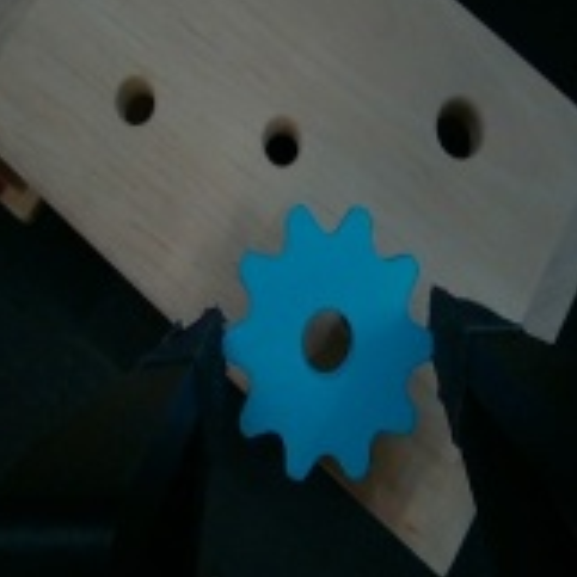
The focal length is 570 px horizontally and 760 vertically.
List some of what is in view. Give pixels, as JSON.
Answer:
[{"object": "gear", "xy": [327, 342]}]

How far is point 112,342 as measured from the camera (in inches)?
9.38

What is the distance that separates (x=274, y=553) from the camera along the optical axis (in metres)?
0.24

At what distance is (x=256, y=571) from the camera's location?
0.788 ft

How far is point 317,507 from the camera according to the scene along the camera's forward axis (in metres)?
0.24

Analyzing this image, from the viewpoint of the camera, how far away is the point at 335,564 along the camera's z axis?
24.0 cm

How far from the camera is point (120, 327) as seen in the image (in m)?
0.24

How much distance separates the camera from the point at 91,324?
0.24 meters
